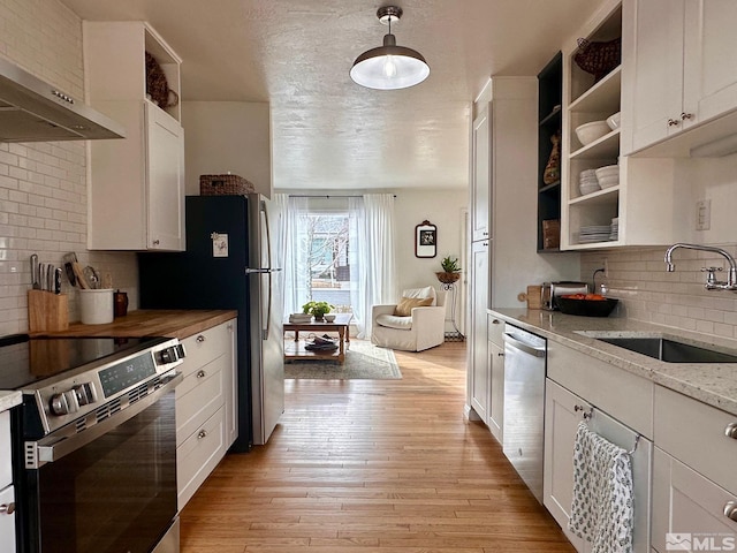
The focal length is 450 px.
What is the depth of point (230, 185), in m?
2.930
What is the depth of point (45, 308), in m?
1.948
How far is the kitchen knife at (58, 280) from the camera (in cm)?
202.3
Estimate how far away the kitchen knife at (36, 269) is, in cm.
196.0
